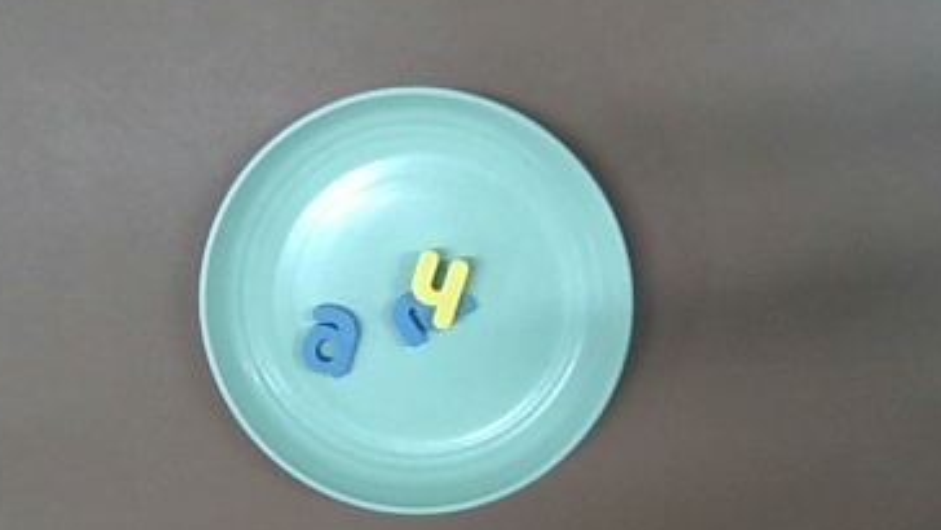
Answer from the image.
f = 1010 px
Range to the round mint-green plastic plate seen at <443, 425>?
19.3 in
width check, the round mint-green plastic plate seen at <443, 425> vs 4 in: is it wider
yes
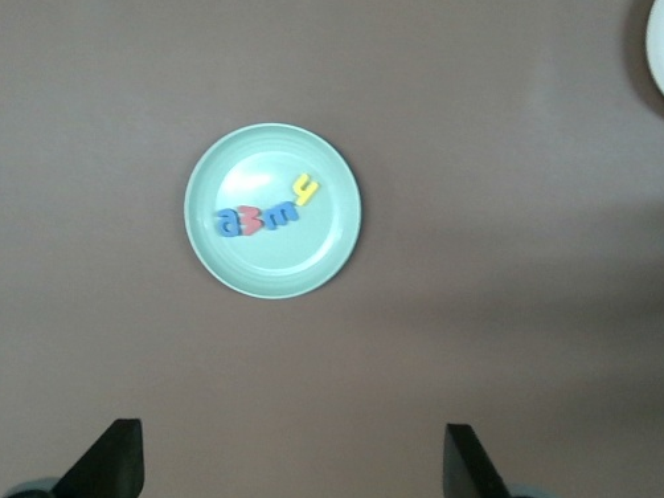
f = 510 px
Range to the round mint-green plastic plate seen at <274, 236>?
23.9 in
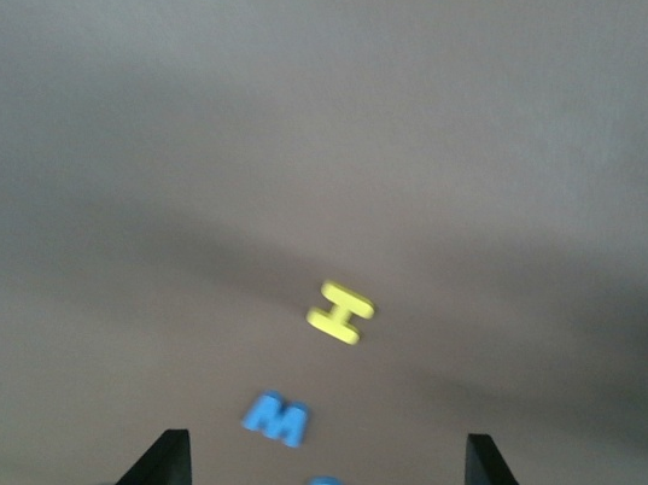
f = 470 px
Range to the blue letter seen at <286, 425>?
12.5 in
